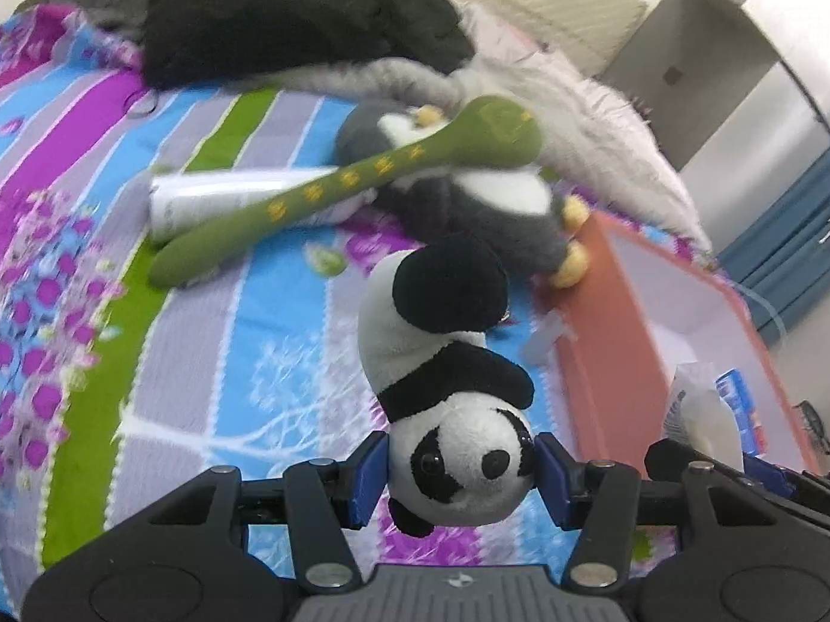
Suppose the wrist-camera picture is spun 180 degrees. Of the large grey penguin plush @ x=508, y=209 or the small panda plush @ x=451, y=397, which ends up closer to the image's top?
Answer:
The small panda plush
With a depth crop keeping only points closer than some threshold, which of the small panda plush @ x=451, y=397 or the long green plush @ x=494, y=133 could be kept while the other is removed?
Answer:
The small panda plush
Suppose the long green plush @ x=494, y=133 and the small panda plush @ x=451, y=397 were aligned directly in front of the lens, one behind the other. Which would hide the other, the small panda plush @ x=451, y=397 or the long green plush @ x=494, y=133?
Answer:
The small panda plush
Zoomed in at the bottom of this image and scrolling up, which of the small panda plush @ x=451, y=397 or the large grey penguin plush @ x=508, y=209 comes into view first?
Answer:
The small panda plush
